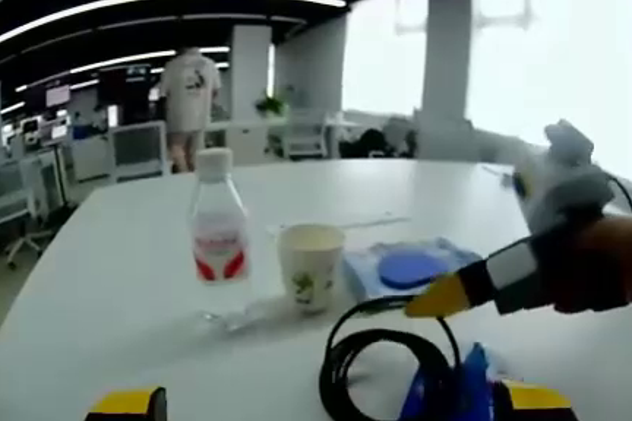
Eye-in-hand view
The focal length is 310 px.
Question: Now determine: the blue disc at 404,269 or the paper cup at 313,259, which is farther from the camera?
Answer: The blue disc.

Question: What's the grasp width for the paper cup at 313,259?
Answer: 57 millimetres.

Question: How long is the paper cup at 313,259?
Answer: 99 millimetres.

